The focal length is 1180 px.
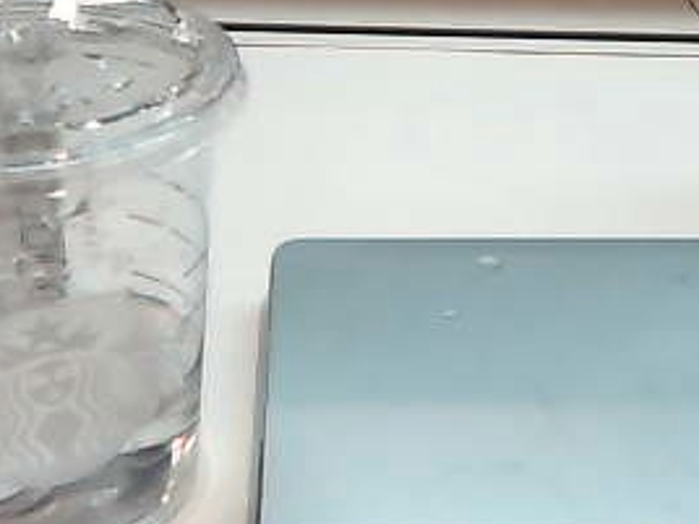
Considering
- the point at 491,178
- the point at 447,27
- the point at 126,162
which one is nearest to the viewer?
the point at 126,162

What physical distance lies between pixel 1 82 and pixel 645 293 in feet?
0.698

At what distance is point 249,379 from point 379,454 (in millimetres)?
69

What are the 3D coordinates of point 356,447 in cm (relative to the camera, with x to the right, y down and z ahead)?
(0.2, 4.8, 31.4)

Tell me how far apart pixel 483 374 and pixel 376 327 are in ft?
0.123

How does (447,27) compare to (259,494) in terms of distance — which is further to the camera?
(447,27)

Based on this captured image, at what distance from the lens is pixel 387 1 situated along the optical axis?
639 mm

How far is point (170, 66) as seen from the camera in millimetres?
263

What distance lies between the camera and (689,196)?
1.535ft

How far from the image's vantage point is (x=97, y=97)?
9.83 inches

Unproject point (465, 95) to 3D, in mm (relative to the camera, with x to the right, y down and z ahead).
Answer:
(54, -77, 541)

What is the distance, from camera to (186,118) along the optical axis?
0.249 metres

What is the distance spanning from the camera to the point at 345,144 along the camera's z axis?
49.8 centimetres

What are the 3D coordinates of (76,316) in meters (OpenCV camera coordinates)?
(-0.058, 0.012, 0.259)

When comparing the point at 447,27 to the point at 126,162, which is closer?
the point at 126,162

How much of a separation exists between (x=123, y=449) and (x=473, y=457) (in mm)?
89

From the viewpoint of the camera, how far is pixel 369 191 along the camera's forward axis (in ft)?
1.521

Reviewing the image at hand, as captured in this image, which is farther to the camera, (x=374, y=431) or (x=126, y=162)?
(x=374, y=431)

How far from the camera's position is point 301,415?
1.065 ft

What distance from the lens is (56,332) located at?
0.259 metres

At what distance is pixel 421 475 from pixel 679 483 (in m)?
0.066

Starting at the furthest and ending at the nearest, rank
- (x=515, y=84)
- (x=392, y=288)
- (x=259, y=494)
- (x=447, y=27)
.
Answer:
(x=447, y=27) > (x=515, y=84) > (x=392, y=288) > (x=259, y=494)
